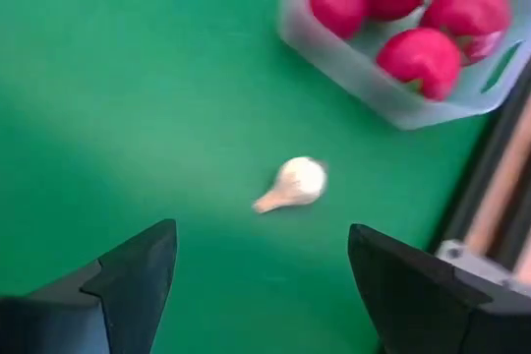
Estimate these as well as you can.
- the garlic bulb @ (297, 190) depth (from camera): 26.5 centimetres.
- the red fruit @ (419, 58) depth estimate: 25.5 centimetres.
- the red fruit @ (419, 58) width estimate: 6.2 centimetres.
